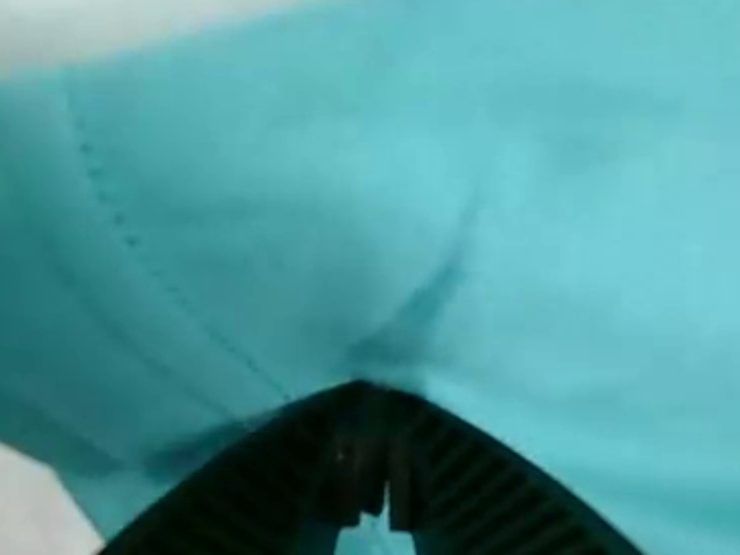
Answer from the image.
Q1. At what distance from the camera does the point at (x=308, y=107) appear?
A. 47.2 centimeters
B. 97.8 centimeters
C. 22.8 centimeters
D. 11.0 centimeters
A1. D. 11.0 centimeters

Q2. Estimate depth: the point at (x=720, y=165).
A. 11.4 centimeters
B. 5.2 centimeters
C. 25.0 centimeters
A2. A. 11.4 centimeters

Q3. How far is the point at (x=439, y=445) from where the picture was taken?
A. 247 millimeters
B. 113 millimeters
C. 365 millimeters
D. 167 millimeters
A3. B. 113 millimeters

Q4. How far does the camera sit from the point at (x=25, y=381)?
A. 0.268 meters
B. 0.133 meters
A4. B. 0.133 meters

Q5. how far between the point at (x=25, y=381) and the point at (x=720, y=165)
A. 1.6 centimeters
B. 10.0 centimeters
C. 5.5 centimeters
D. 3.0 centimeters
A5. B. 10.0 centimeters

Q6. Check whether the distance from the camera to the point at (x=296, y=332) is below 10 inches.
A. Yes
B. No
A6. A. Yes

